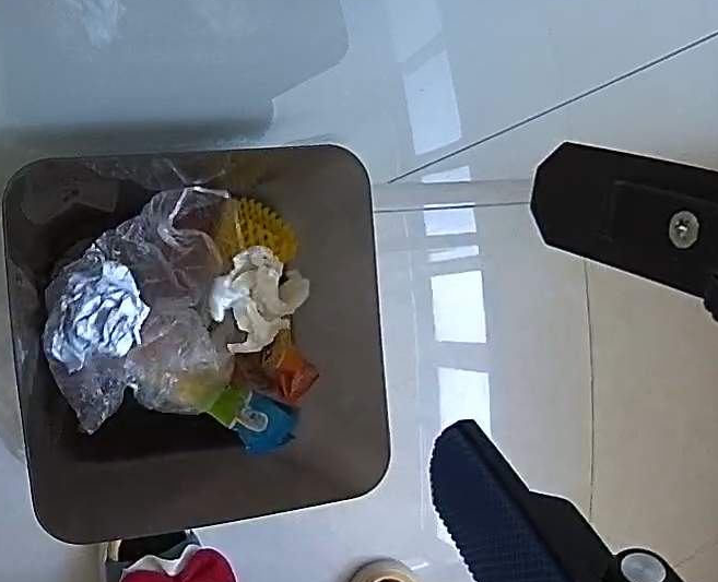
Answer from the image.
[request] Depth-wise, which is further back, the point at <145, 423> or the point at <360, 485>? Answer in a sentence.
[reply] The point at <145, 423> is further.
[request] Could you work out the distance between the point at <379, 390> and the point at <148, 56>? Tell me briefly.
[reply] Looks like 21.3 cm.
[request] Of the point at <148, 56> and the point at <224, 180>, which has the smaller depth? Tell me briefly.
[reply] Closer: the point at <148, 56>
